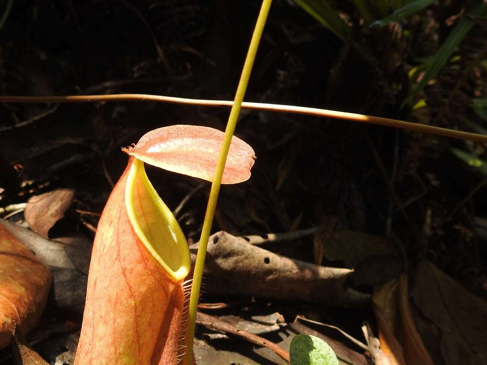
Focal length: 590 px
Operator: From the camera's point of view, is the pitcher mouth opening near (155, 225) or the brown twig near (276, 347) farther away?
Robot: brown twig
Operator: I'd like the distance from the camera to the spot at (158, 229). In millimetres, please. Leave out the unit.
Robot: 176
Operator: Is the spot at (357, 169) located more distant from the camera compared to the spot at (51, 249)? Yes or no?
Robot: yes
Operator: From where this photo was taken, how far away is the spot at (137, 58)? In millimetres, please. Leave out the unit.
Robot: 302
Operator: The pitcher mouth opening near (155, 225) from the brown twig near (276, 347), distance? In millimetres, please. Leave out the unit.
Robot: 83
Operator: Compute the norm of the vector from the spot at (158, 229) to the spot at (51, 249). In millimetres, please. Leave out the unit.
Robot: 80
